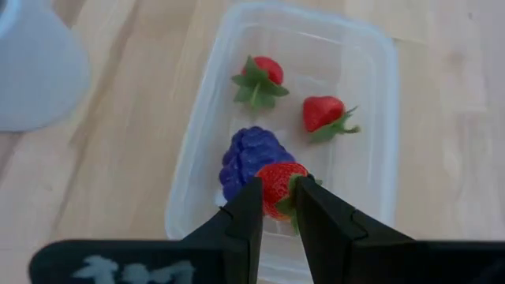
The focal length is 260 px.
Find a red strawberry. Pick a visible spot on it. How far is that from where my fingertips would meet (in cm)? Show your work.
Where the fingertips would meet: pixel (277, 187), depth ~ 10.9 cm
Red strawberry: pixel (279, 173), depth ~ 10.6 cm
Forward = object depth - fingertip depth = 10.6 - 10.9 = -0.3 cm
Right of the fingertips ~ 0.1 cm
Down from the fingertips ~ -0.6 cm
Straight-line distance = sqrt(forward**2 + right**2 + down**2) = sqrt((-0.3)**2 + 0.1**2 + (-0.6)**2) = 0.7 cm
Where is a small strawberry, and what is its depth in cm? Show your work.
Pixel: (327, 115)
Edges: (304, 120), (351, 115)
Size in pixels = sqrt((351 - 304)**2 + (120 - 115)**2) = 47 px
Actual size ~ 3.5 cm
Distance from the camera = focal length * actual size / size in pixels = 260 * 3.5 / 47 = 19.4 cm
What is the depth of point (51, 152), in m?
0.187
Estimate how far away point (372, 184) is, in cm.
20.2
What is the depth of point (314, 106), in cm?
18.9
